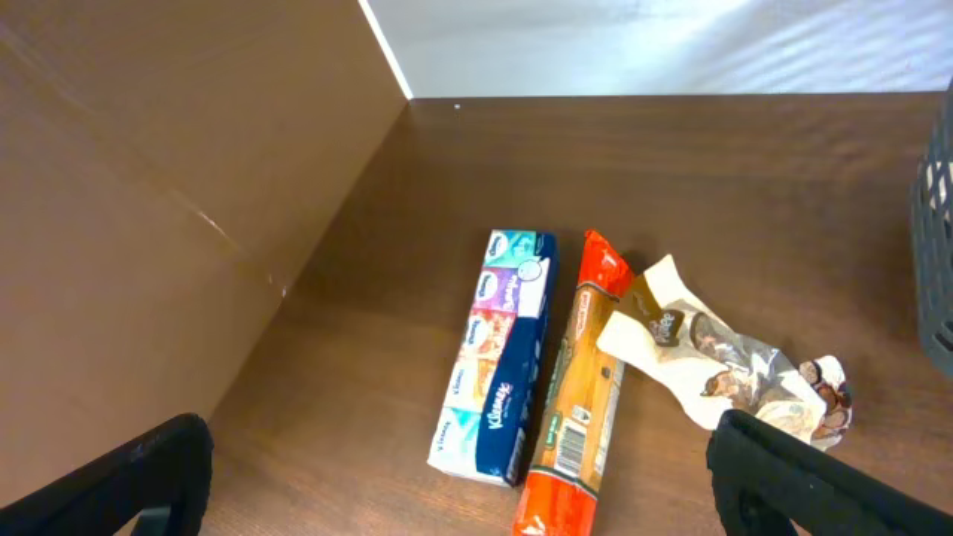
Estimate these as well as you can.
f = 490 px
Operator: If someone pokes the left side of the orange pasta packet @ (557, 503) from the camera's perspective, does it slide closer or farther with respect to the beige snack packet @ (722, 371)?
Robot: closer
Operator: If this photo were cut into a left photo and a right photo, which one, left or right, would the beige snack packet @ (722, 371) mostly fit into?
Robot: right
